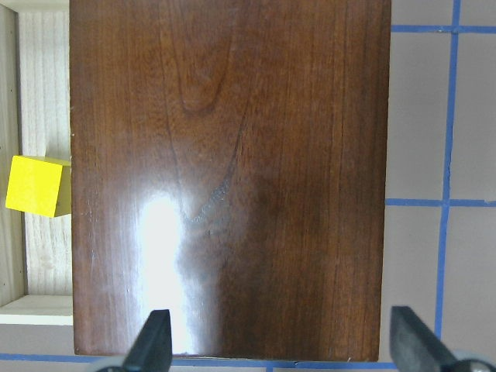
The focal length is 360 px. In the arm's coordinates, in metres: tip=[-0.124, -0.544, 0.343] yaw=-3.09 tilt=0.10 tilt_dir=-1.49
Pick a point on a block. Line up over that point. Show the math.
Block: pixel (39, 190)
Going straight down, the gripper lands at: (267, 254)
Gap right in the image ≈ -0.208 m
Gap up in the image ≈ 0.058 m
Image right, in the arm's axes = (cos(yaw), sin(yaw)) = (cos(-3.09), sin(-3.09)) = (-0.999, -0.052)
Image up, in the arm's axes = (-sin(yaw), cos(yaw)) = (0.052, -0.999)
Move = gap right * image right + gap up * image up = -0.208 * (-0.999, -0.052) + 0.058 * (0.052, -0.999) = (0.211, -0.047) m
New position = tip + move = (-0.124, -0.544) + (0.211, -0.047) = (0.087, -0.591) m
Length of the move = sqrt(0.211^2 + (-0.047)^2) = 0.216 m
Lined up before the move (within 0.02 m)? 0.216 >= 0.02, so no
